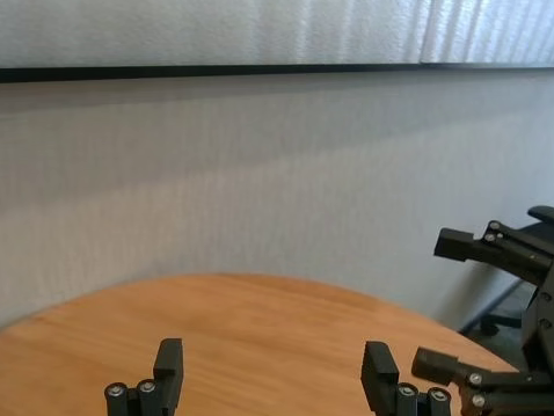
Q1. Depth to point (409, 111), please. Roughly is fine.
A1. 89 centimetres.

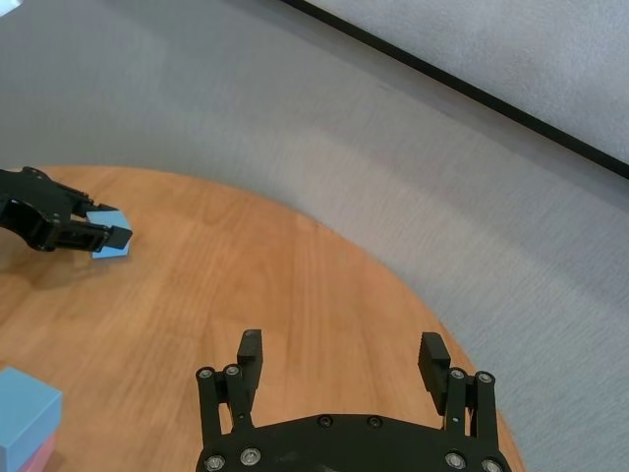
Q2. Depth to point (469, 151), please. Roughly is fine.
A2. 45 centimetres.

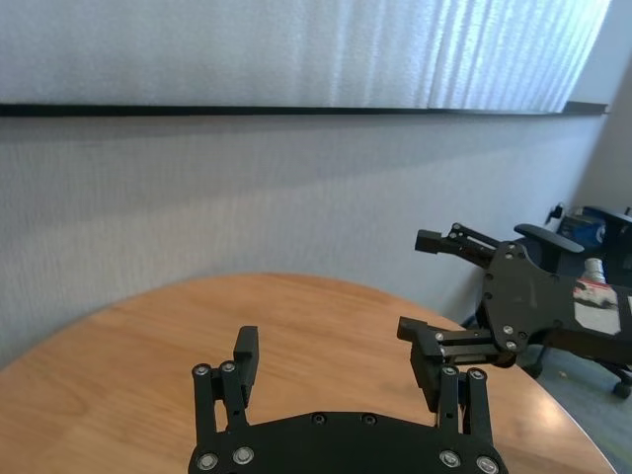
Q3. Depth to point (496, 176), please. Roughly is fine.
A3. 138 centimetres.

